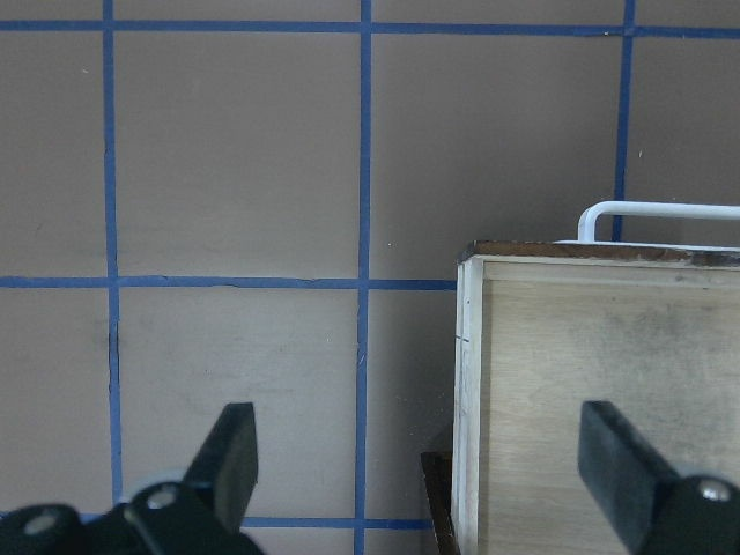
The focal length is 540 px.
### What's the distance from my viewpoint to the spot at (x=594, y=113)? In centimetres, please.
50.4cm

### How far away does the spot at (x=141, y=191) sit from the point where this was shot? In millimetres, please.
510mm

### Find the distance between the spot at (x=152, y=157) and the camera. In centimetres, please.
50.7cm

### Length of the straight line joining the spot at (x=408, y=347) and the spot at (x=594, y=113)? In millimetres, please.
281mm

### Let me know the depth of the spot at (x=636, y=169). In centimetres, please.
50.8cm

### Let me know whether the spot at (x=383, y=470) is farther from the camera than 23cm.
Yes

